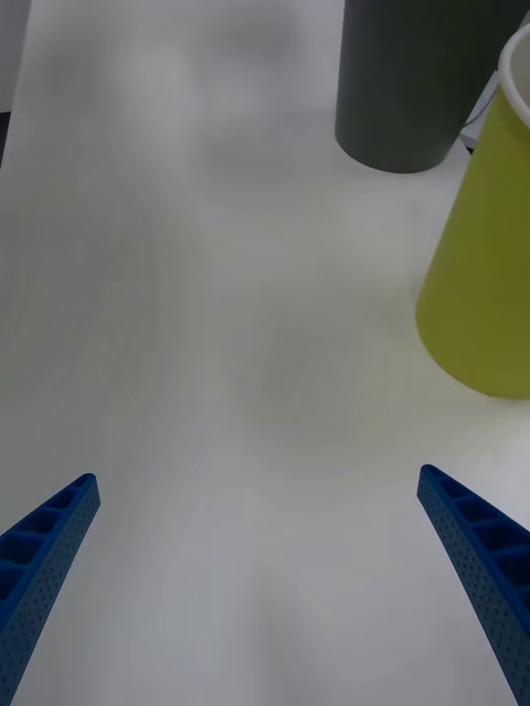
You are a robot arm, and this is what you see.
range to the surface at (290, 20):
0.756 m.
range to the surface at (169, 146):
0.565 m.
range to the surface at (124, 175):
0.529 m.
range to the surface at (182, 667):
0.282 m.
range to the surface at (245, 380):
0.394 m.
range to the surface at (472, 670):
0.286 m.
